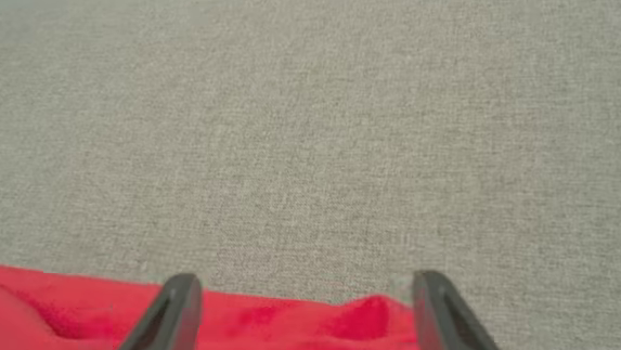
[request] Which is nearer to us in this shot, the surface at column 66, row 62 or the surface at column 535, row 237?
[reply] the surface at column 535, row 237
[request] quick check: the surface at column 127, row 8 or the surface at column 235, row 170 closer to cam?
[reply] the surface at column 235, row 170
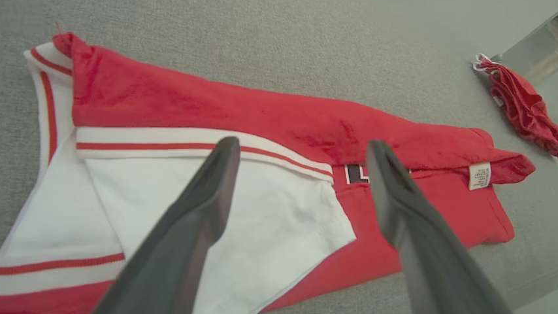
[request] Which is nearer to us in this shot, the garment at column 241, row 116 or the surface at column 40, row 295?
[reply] the surface at column 40, row 295
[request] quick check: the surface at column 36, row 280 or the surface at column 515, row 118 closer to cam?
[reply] the surface at column 36, row 280
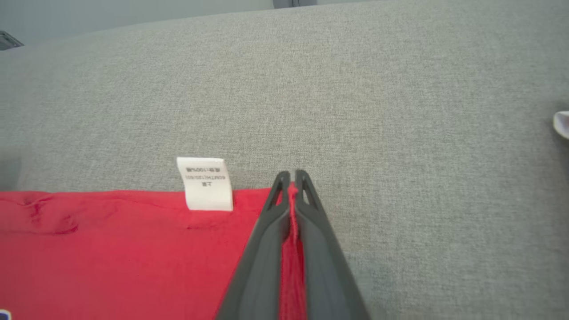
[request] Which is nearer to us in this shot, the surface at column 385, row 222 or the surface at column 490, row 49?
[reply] the surface at column 385, row 222
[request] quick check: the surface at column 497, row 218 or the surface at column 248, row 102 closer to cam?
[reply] the surface at column 497, row 218
